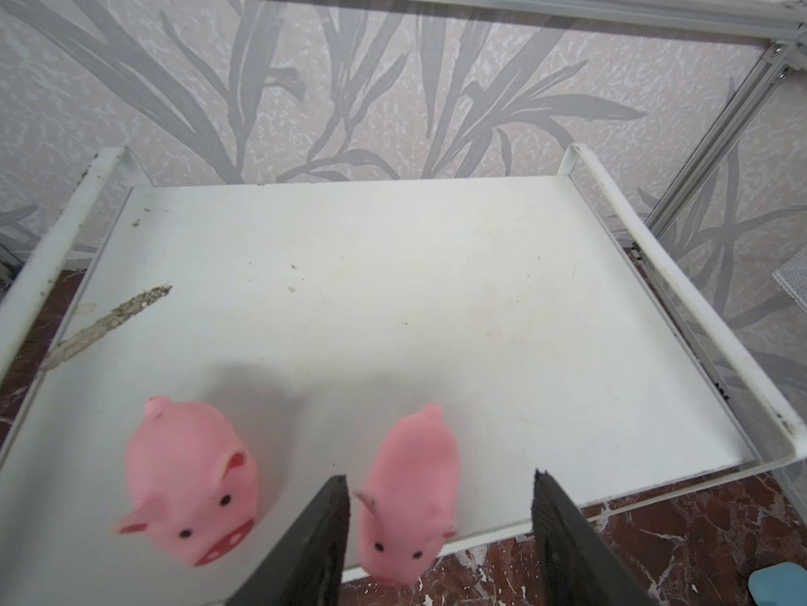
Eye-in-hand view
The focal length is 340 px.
Q1. Sideways distance, fingertips to the pink pig at (191, 465) in mm?
A1. It comes to 73 millimeters to the left.

Q2. Distance from the jaw tips to the pink pig at (191, 465) along the approach axis in mm?
A2. 9 millimeters or so.

